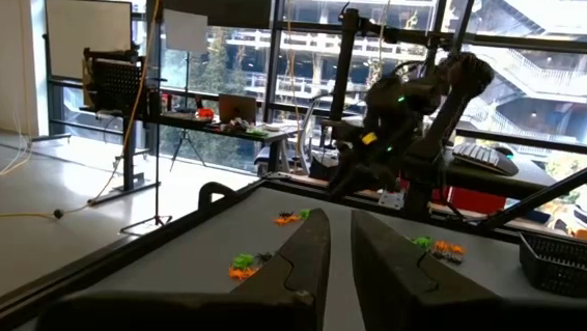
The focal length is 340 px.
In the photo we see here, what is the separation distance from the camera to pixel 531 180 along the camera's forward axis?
3.292 feet

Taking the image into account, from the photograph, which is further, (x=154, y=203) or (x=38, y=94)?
(x=38, y=94)

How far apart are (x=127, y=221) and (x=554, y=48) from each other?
3.63 m

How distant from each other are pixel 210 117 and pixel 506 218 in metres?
2.00

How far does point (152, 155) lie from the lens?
316.0cm

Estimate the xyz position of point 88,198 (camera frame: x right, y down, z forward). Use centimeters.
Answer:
(-158.3, 25.7, 260.0)

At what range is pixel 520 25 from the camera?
2.81 metres

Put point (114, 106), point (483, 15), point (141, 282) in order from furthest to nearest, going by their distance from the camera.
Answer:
point (483, 15) → point (114, 106) → point (141, 282)

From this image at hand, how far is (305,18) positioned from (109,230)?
8.244ft

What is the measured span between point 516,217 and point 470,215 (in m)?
0.10

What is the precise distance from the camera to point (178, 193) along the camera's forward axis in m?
2.84

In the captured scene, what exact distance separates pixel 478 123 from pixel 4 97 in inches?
190.78

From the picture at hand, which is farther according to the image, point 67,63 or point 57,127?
point 57,127

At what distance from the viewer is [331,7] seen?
3182mm

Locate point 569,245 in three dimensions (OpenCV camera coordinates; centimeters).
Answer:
(47.0, 13.6, 55.8)

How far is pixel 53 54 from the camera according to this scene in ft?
11.53

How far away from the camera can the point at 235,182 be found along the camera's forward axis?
3.20m

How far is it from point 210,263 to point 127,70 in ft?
6.68

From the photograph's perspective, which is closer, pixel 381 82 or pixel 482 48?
pixel 381 82

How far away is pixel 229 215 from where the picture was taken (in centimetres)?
63.7

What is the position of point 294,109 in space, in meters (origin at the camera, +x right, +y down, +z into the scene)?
(0.006, -0.572, 3.450)

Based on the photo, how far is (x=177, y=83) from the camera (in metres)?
3.50

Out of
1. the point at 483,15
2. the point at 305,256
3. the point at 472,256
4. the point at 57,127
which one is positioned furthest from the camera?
the point at 57,127
